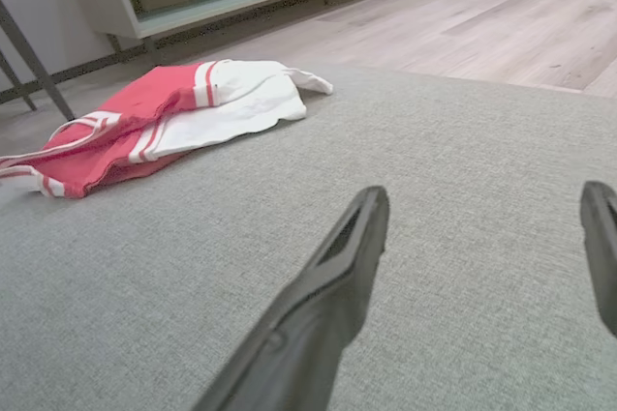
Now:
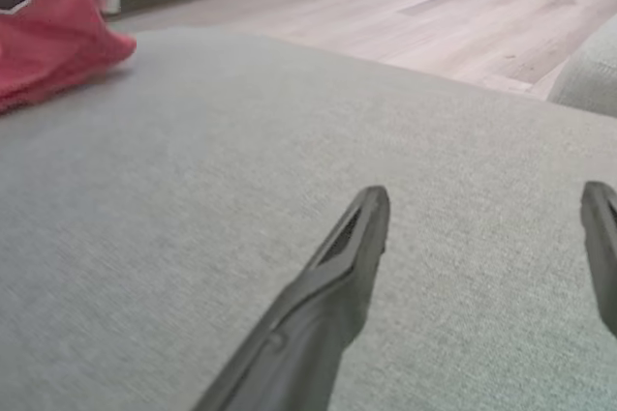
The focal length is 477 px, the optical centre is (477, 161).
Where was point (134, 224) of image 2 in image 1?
hidden
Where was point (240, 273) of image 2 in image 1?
[467, 240]
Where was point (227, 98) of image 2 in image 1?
[381, 118]
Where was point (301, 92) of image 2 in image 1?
[439, 109]
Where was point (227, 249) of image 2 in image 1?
[448, 225]
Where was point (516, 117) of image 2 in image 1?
out of view
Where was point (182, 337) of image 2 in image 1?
[447, 284]
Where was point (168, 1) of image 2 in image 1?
[227, 41]
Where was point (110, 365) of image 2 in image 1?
[403, 305]
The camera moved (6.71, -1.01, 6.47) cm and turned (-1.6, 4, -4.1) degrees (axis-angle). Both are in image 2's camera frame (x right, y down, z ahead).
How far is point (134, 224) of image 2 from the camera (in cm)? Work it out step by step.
Match in image 1: hidden, so can't triangulate
Estimated depth ≈ 21.1 cm
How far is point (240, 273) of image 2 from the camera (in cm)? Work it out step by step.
Match in image 1: (467, 240)
Lens distortion: small
Corrected for the turn = (467, 240) rotated by (1.6, -4, 4.1) degrees = (429, 225)
Shift in x = 429 − 240 = 189 px
Pixels from centre = 429 − 477 = -48 px
Depth = (focal length × move right − pixels from centre × move ahead) ÷ shift = (477 × 6.71 − (-48) × 6.47) ÷ 189 = (3200.67 − (-310.56)) ÷ 189 = 3511.23 ÷ 189 = 18.6 cm
